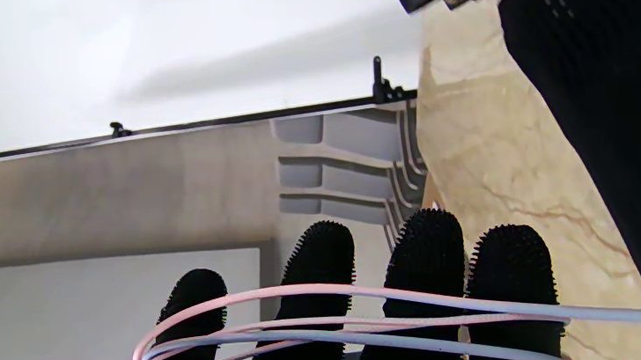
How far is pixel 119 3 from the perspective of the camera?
4.775 ft

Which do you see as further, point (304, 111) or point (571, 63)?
point (304, 111)

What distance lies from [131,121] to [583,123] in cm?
177.7

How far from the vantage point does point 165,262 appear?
77.3 centimetres

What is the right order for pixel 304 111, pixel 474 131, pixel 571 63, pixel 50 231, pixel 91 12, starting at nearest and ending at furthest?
1. pixel 571 63
2. pixel 474 131
3. pixel 50 231
4. pixel 304 111
5. pixel 91 12

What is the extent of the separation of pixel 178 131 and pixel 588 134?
94.8 centimetres

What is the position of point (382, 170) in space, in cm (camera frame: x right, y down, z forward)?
(11.5, -1.7, 96.4)

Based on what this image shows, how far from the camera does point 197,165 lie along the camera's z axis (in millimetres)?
969

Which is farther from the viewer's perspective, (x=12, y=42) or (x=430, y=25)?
(x=12, y=42)

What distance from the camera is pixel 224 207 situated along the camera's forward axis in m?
0.895

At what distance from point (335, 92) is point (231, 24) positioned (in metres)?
0.417

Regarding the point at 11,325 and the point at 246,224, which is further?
the point at 246,224

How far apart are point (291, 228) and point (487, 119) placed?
0.390m

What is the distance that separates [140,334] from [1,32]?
52.29 inches

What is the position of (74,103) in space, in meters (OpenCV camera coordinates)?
(-0.889, -0.278, 1.652)

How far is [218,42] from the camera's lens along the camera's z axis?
1564mm

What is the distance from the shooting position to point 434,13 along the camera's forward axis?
0.721 meters

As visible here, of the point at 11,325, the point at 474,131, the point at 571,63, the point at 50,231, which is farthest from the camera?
the point at 50,231

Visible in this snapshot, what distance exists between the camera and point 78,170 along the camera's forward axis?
966 millimetres

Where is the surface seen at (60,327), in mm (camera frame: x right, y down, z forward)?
(-397, 225, 675)

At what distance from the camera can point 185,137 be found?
98.6 centimetres

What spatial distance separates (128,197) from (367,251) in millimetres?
476

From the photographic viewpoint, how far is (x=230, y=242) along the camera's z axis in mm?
822
